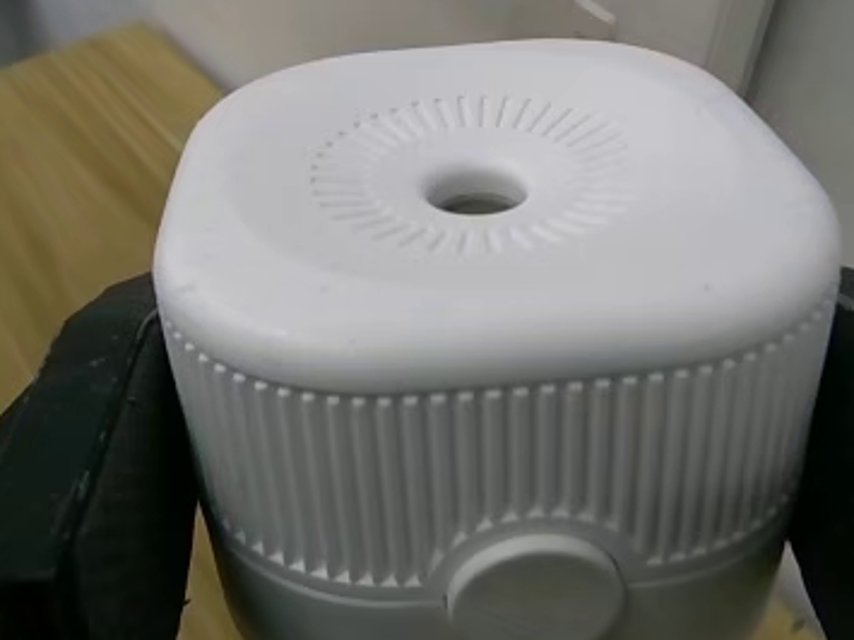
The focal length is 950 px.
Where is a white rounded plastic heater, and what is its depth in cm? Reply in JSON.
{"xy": [496, 294], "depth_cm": 6.5}
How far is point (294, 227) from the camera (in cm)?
7.5
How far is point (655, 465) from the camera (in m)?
0.065
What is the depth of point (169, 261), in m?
0.071
